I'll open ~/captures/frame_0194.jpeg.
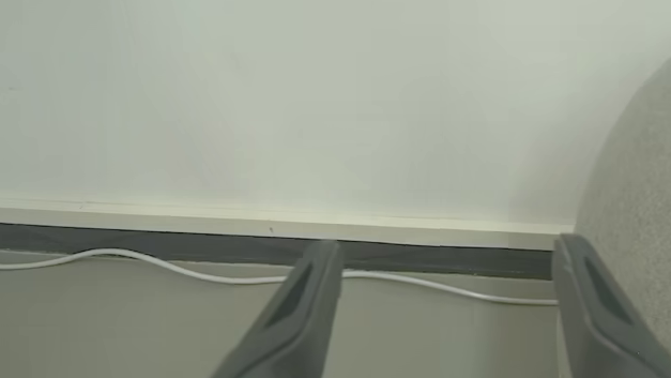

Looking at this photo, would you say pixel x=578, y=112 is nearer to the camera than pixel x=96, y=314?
yes

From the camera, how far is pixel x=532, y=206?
50.8 centimeters

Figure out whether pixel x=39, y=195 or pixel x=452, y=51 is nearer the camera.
pixel x=452, y=51

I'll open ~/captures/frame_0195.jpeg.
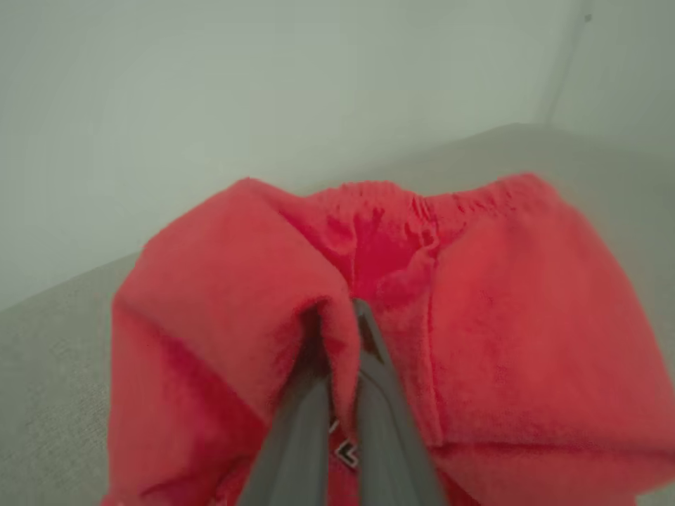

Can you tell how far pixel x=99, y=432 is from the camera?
16.3 centimeters

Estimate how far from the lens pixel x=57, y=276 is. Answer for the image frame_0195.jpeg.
32.9 centimeters

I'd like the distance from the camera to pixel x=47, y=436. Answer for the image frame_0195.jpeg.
16.2 centimeters

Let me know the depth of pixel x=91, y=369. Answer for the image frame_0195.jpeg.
19.2 centimeters

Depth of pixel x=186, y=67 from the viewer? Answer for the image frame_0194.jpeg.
50.6 centimeters

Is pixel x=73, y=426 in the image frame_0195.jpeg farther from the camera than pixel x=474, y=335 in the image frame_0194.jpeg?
no

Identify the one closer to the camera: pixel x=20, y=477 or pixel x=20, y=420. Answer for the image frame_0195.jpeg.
pixel x=20, y=477

